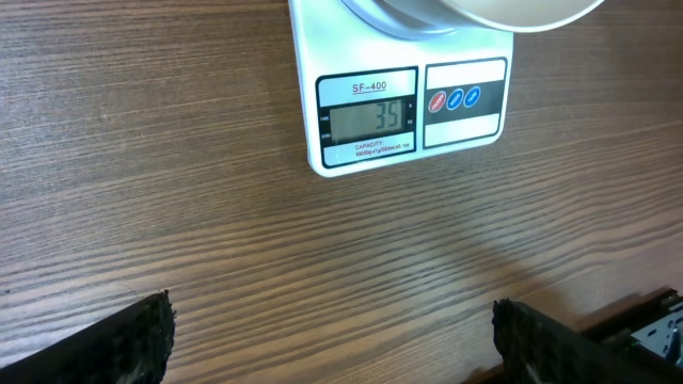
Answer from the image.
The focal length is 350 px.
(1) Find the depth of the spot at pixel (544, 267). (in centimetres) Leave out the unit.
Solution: 33.9
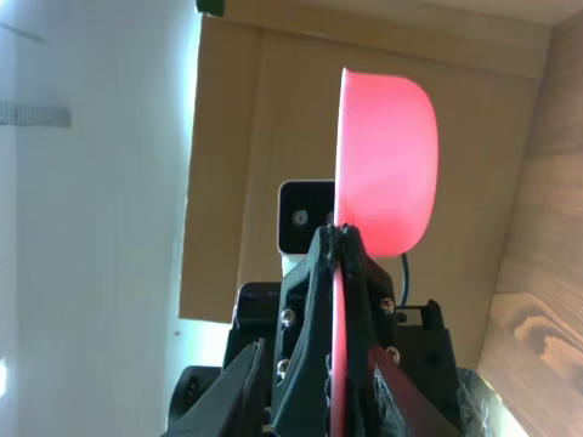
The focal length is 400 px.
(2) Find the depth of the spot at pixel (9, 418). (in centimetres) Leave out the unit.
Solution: 291.1
